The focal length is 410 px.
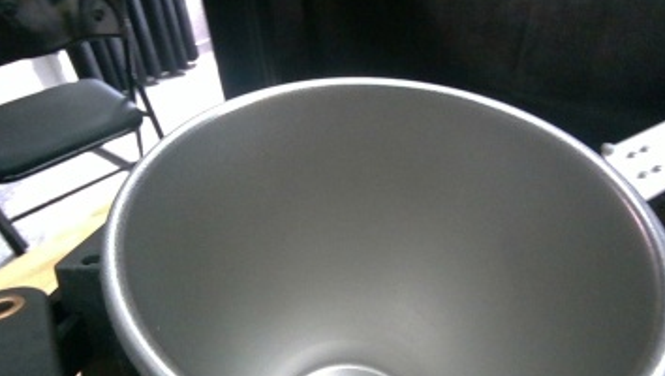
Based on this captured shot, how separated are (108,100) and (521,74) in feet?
3.528

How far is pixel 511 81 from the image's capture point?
1102 millimetres

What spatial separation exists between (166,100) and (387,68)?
3.679 feet

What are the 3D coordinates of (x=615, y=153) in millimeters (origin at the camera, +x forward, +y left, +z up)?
(258, -177, 22)

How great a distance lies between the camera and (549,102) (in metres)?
1.065

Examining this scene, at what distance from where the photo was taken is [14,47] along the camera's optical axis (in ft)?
2.529

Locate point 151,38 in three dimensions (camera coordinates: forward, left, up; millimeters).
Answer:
(1933, 876, 722)

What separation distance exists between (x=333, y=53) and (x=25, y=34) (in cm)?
89.9

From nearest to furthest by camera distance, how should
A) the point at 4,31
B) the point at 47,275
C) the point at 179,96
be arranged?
the point at 47,275
the point at 4,31
the point at 179,96

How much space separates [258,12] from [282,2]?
0.100 m

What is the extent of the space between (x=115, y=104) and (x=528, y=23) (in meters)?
1.053

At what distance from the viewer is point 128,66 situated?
0.971 m

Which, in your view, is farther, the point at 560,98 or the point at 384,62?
the point at 384,62

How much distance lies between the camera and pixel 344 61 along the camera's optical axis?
140.2cm

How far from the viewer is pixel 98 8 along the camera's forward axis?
0.812 meters

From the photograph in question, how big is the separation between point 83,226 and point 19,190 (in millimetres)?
1443

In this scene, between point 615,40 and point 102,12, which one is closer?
point 102,12

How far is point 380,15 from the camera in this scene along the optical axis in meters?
1.252

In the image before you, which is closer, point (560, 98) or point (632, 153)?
point (632, 153)

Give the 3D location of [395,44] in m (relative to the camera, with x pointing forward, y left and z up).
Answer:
(1.264, -0.194, 0.445)

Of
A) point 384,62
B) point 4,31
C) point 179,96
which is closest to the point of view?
point 4,31

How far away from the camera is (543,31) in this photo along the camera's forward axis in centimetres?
101.0

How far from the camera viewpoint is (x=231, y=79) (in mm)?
1363
